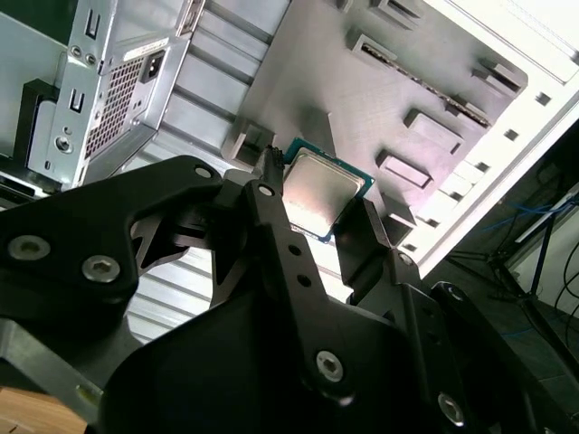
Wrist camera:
### How much farther away does pixel (196,146) sit than pixel (48,269) in mm?
305 millimeters

### Let me know the depth of pixel (332,201). (Unit: mm)
152 millimeters

### From the camera's point of view, is pixel (187,112) more than 200 millimeters away? (yes/no)
yes

### what depth is pixel (414,32) at
(Unit: mm)
301 millimeters

### At what distance from the camera does pixel (37,90) appear in mm?
174 millimeters

